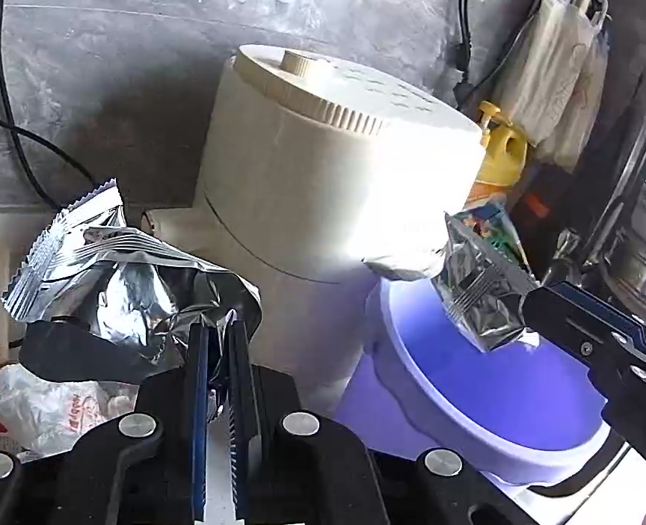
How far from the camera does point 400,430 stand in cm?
25.4

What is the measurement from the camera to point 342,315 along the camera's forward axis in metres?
0.35

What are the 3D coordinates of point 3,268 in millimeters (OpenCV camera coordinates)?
(-294, 12, 354)

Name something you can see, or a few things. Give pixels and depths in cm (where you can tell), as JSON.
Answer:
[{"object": "crumpled silver foil wrapper", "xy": [123, 280], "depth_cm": 12.5}, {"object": "bucket", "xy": [475, 400]}, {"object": "white crumpled wrapper", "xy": [55, 408], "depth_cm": 24.1}]

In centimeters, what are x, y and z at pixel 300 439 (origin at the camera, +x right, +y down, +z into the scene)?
(-0.3, 3.1, 7.6)

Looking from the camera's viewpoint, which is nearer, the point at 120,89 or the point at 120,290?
the point at 120,290

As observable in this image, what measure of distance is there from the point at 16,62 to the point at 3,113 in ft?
0.17

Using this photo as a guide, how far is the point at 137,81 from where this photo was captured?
0.39 m

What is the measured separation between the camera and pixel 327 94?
280 mm

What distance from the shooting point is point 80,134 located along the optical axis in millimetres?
393

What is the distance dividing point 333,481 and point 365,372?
232 mm

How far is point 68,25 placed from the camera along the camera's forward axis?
1.060 feet

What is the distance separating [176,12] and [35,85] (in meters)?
0.15

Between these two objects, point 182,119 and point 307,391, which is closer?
point 307,391

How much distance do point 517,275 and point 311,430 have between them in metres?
0.16

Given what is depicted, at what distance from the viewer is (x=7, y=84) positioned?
0.32m

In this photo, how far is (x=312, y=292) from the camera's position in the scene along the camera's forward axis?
329 millimetres

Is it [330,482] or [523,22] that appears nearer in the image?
[330,482]
